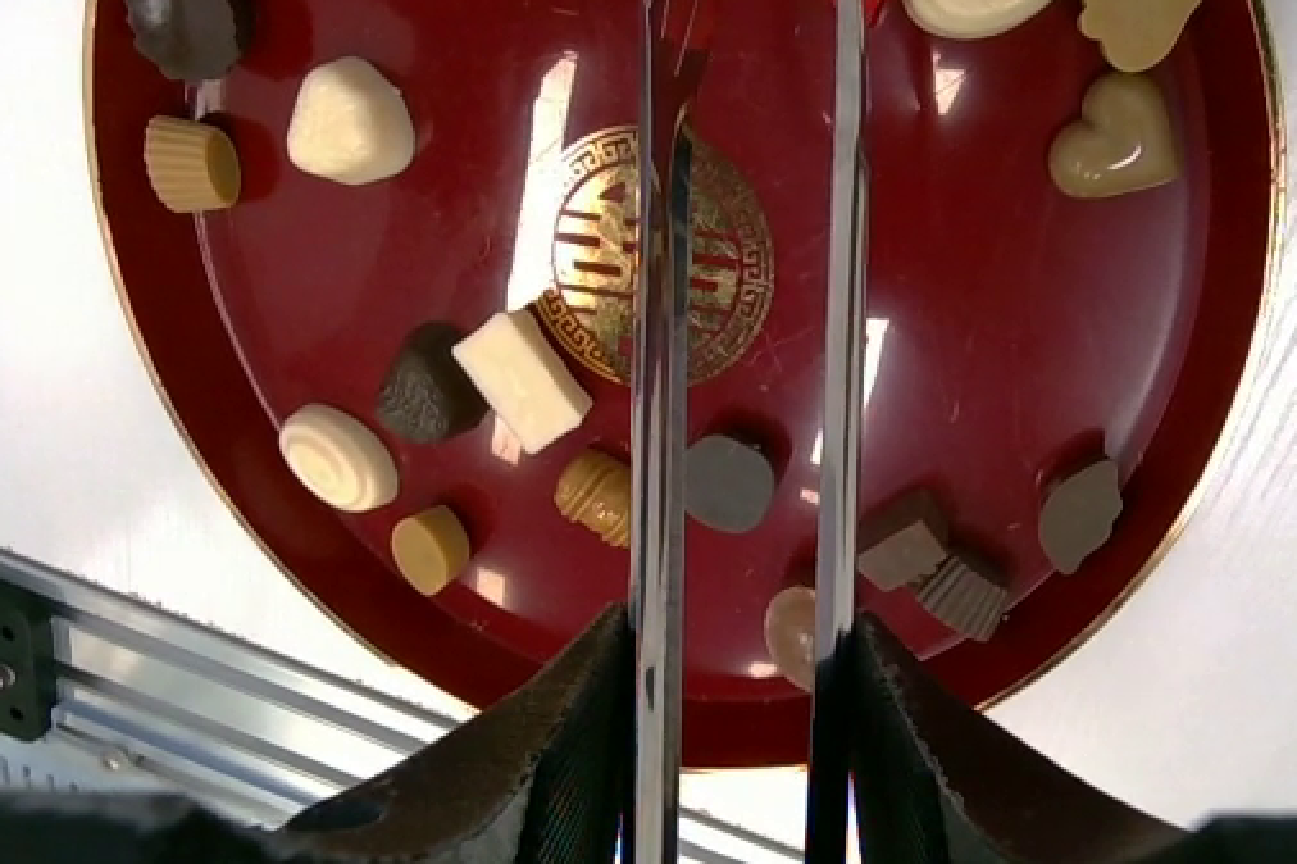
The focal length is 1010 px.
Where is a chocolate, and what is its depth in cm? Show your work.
Position in the image: (431, 401)
Endpoints: (407, 338), (441, 440)
Size in pixels = √((441 - 407)² + (440 - 338)²) = 108 px
Physical size ≈ 3.0 cm
Distance from the camera = focal length × physical size / size in pixels = 1010 × 3.0 / 108 = 28.1 cm
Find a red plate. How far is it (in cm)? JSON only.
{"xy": [1047, 324], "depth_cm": 25.1}
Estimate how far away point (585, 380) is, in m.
0.286
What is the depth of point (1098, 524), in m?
0.257
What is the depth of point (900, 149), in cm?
24.2
